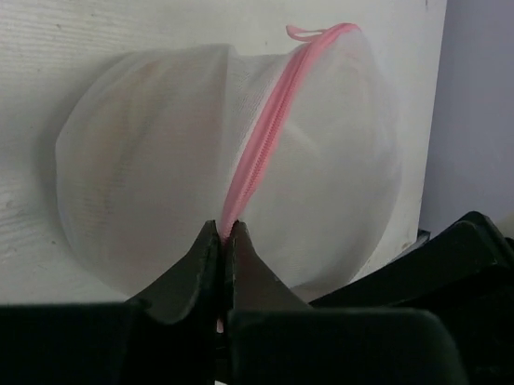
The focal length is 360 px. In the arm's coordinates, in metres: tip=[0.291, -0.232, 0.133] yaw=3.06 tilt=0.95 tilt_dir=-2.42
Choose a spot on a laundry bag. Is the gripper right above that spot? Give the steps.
Laundry bag: at (186, 138)
Going straight down, the gripper lands at: (118, 178)
Error right in the image ≈ 0.031 m
Error up in the image ≈ 0.025 m
Image right, in the arm's axes = (cos(yaw), sin(yaw)) = (cos(3.06), sin(3.06)) = (-0.997, 0.082)
Image up, in the arm's axes = (-sin(yaw), cos(yaw)) = (-0.082, -0.997)
Move = error right × image right + error up × image up = 0.031 × (-0.997, 0.082) + 0.025 × (-0.082, -0.997) = (-0.033, -0.022) m
Target = tip + move = (0.291, -0.232) + (-0.033, -0.022) = (0.258, -0.254) m
Distance to move = √((-0.033)² + (-0.022)²) = 0.040 m
Lined up (within 0.02 m)? 0.040 ≥ 0.02, so no
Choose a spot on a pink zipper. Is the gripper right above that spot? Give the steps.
Pink zipper: at (261, 145)
Going straight down, the gripper lands at: (118, 178)
Error right in the image ≈ 0.011 m
Error up in the image ≈ 0.032 m
Image right, in the arm's axes = (cos(yaw), sin(yaw)) = (cos(3.06), sin(3.06)) = (-0.997, 0.082)
Image up, in the arm's axes = (-sin(yaw), cos(yaw)) = (-0.082, -0.997)
Move = error right × image right + error up × image up = 0.011 × (-0.997, 0.082) + 0.032 × (-0.082, -0.997) = (-0.014, -0.031) m
Target = tip + move = (0.291, -0.232) + (-0.014, -0.031) = (0.277, -0.263) m
Distance to move = √((-0.014)² + (-0.031)²) = 0.034 m
Lined up (within 0.02 m)? 0.034 ≥ 0.02, so no
